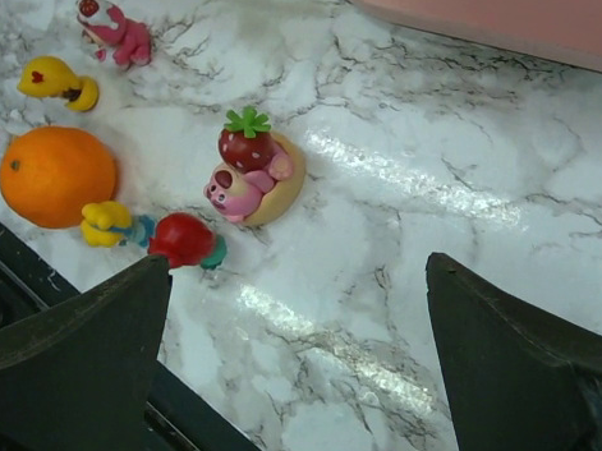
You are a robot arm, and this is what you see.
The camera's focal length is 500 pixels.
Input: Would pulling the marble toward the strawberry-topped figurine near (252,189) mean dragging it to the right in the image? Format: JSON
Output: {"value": "no"}
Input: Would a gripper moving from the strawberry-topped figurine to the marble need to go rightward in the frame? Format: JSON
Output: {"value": "yes"}
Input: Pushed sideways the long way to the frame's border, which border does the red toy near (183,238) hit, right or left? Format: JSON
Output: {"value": "right"}
